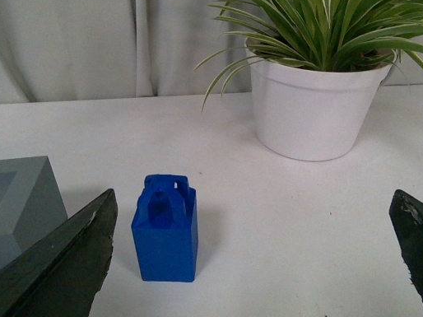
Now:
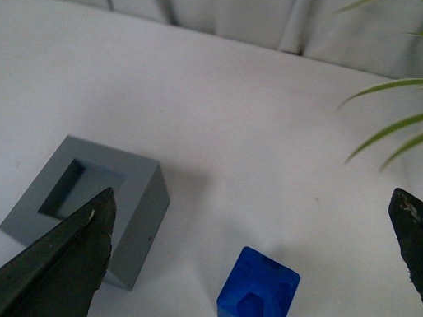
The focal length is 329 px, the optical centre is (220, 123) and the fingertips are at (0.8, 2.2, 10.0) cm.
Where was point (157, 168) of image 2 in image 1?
[46, 163]
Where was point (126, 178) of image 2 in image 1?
[15, 175]
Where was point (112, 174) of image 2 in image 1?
out of view
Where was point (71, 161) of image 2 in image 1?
out of view
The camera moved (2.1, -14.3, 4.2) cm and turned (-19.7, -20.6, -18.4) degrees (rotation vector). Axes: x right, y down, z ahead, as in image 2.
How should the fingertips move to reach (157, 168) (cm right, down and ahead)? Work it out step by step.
Same point in image 1: (46, 163)
Lens distortion: small
With the camera's turn undone = (46, 163) rotated by (19.7, 20.6, 18.4) degrees = (188, 16)
Shift in y = 16 − 168 = -152 px
Pixels from centre = 16 − 123 = -107 px
Depth = (focal length × move down − pixels from centre × move ahead) ÷ shift = (329 × (-14.3) − (-107) × 4.2) ÷ (-152) = (-4704.7 − (-449.4)) ÷ (-152) = -4255.3 ÷ (-152) = 28.0 cm
Right of the camera = (x − centre x) × depth ÷ focal length = (157 − 220) × 28.0 ÷ 329 = -5.4 cm
Down from the camera = (y − centre y) × depth ÷ focal length = (168 − 123) × 28.0 ÷ 329 = 3.8 cm
From the fingertips = (right, down, depth) − fingertips = (-5.4, 3.8, 28.0) − (0.8, 2.2, 10.0) = (-6.2, 1.6, 18.0) cm
If I closed now, would that point be between the fingertips? no
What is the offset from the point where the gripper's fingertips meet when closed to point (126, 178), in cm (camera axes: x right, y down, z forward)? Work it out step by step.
Same point in image 1: (15, 175)
Lens distortion: small
With the camera's turn undone = (15, 175) rotated by (19.7, 20.6, 18.4) degrees = (162, 19)
Shift in y = 19 − 178 = -159 px
Pixels from centre = 19 − 123 = -104 px
Depth = (focal length × move down − pixels from centre × move ahead) ÷ shift = (329 × (-14.3) − (-104) × 4.2) ÷ (-159) = (-4704.7 − (-436.8)) ÷ (-159) = -4267.9 ÷ (-159) = 26.8 cm
Right of the camera = (x − centre x) × depth ÷ focal length = (126 − 220) × 26.8 ÷ 329 = -7.7 cm
Down from the camera = (y − centre y) × depth ÷ focal length = (178 − 123) × 26.8 ÷ 329 = 4.5 cm
From the fingertips = (right, down, depth) − fingertips = (-7.7, 4.5, 26.8) − (0.8, 2.2, 10.0) = (-8.5, 2.3, 16.8) cm
If I closed now, would that point be between the fingertips? no
